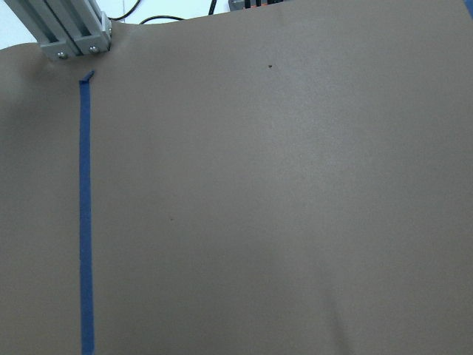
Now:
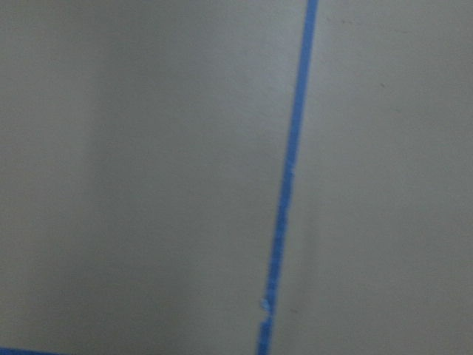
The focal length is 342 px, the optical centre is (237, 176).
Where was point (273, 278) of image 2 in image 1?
out of view
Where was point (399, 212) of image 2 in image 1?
out of view
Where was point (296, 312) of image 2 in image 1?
out of view
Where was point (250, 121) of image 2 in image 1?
out of view
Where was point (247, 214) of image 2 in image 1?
out of view
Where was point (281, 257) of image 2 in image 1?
out of view
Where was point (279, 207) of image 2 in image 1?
out of view
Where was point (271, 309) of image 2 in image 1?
out of view
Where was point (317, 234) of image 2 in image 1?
out of view
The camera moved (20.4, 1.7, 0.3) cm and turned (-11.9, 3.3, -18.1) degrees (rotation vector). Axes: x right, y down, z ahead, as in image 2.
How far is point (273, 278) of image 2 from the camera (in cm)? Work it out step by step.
Same point in image 1: out of view, so can't triangulate
Estimated depth ≈ 28.5 cm
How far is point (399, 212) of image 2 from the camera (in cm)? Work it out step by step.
Same point in image 1: out of view, so can't triangulate
Estimated depth ≈ 30.3 cm
